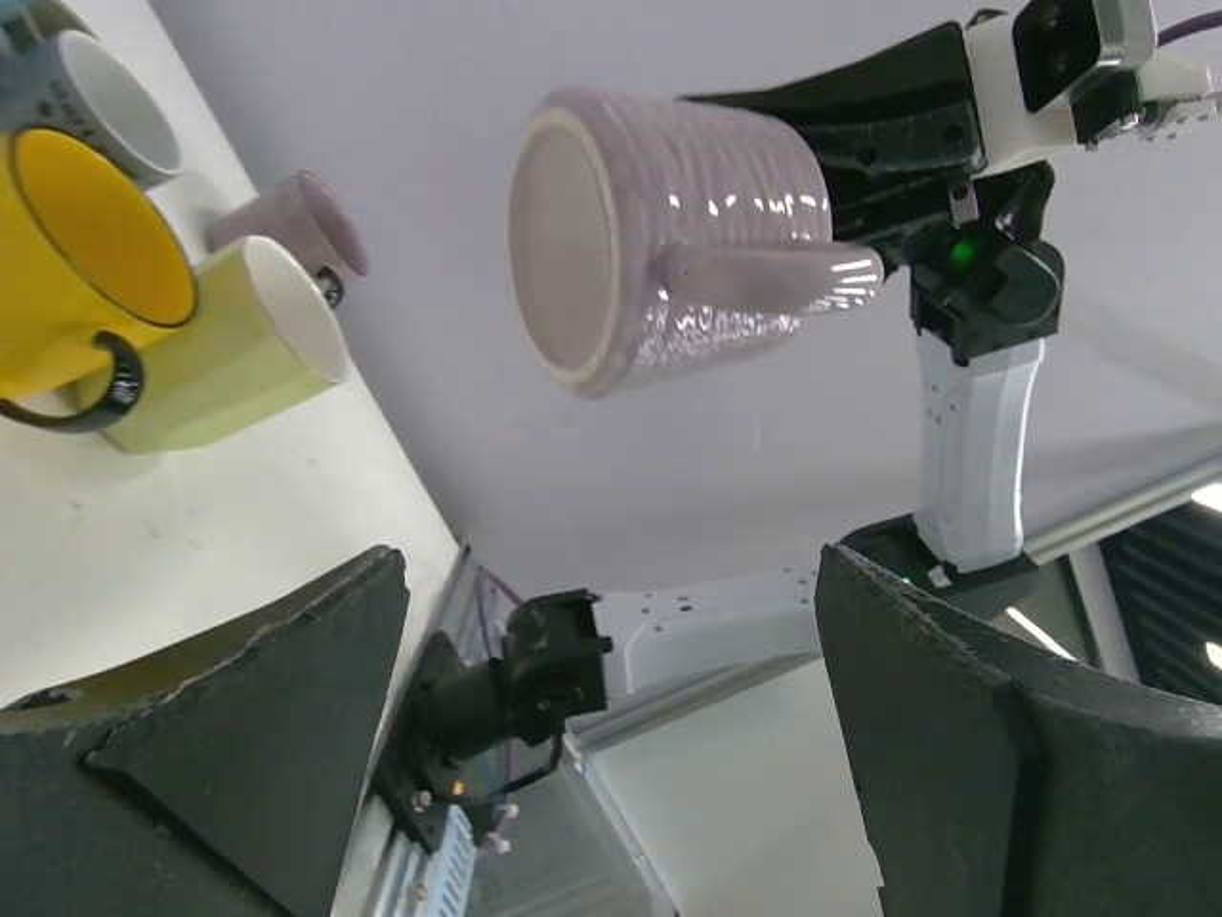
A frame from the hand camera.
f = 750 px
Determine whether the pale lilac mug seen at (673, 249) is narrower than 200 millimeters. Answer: yes
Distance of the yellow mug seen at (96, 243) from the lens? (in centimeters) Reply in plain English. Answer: The yellow mug seen at (96, 243) has a depth from the camera of 34.3 centimeters.
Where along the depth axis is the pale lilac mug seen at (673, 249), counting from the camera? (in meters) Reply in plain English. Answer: Relative to the camera, the pale lilac mug seen at (673, 249) sits at a depth of 0.217 meters.
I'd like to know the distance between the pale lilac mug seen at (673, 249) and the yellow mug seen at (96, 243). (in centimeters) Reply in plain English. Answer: The direct distance between the pale lilac mug seen at (673, 249) and the yellow mug seen at (96, 243) works out to 28.8 centimeters.
